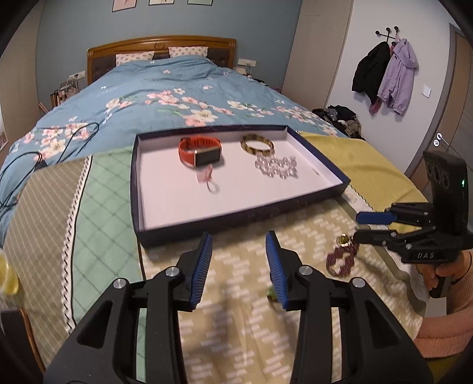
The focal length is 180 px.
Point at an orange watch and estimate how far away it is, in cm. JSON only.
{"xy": [197, 151], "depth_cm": 24.1}
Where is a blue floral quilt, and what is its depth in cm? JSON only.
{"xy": [183, 91], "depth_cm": 79.1}
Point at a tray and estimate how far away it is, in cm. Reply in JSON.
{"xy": [171, 207], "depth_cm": 19.9}
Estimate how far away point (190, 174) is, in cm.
24.4
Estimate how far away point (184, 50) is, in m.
1.465
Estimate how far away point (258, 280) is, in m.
0.154
